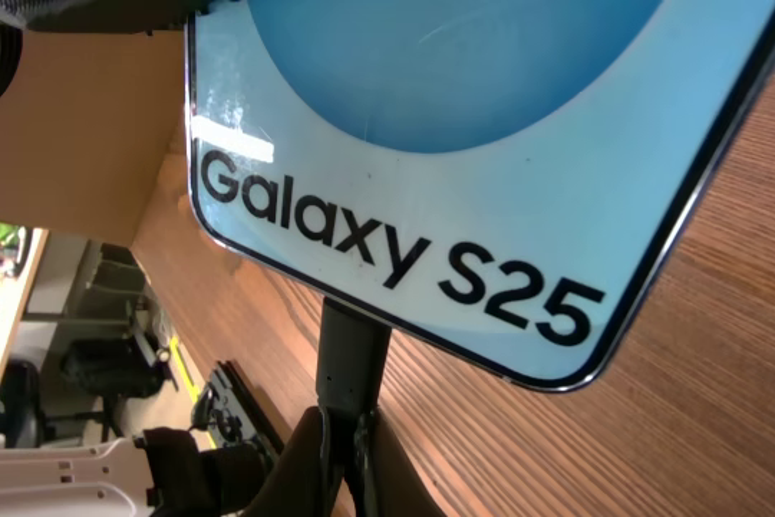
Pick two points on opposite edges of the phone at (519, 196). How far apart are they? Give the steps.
Physical size ≈ 6.9 cm
Edge pixels: (190, 196), (701, 196)
Size in pixels = 701 − 190 = 511 px
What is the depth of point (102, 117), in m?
0.73
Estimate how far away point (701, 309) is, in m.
0.27
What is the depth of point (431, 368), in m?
0.39
